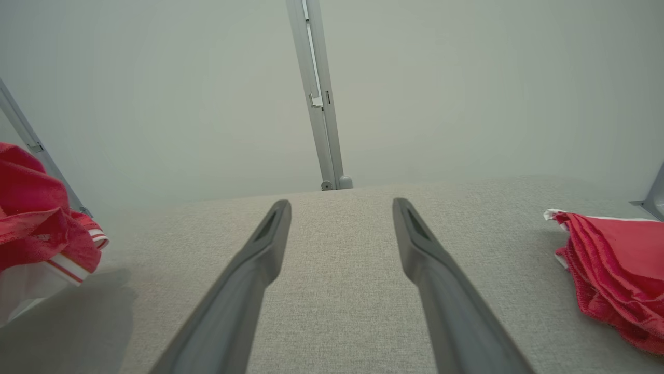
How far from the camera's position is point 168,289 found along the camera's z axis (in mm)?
311

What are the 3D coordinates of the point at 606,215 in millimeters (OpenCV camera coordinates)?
(362, 39, 322)

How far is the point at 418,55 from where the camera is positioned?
629 mm

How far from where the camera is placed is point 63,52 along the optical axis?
0.69 metres

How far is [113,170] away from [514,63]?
4.133ft

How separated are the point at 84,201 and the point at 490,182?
52.33 inches

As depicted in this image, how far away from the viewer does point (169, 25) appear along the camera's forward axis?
641mm

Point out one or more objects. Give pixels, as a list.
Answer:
- garment (36, 217)

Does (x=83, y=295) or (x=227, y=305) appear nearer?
(x=227, y=305)

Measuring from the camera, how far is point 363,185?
2.677 feet

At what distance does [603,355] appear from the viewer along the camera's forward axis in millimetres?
186

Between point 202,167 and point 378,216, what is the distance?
674 millimetres

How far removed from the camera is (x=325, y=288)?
27.8cm

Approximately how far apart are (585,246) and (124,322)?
472 mm

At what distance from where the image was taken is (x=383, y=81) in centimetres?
66.6

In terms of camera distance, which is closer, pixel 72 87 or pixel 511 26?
pixel 511 26

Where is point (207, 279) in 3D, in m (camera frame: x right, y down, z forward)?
(-0.153, 0.115, 0.314)
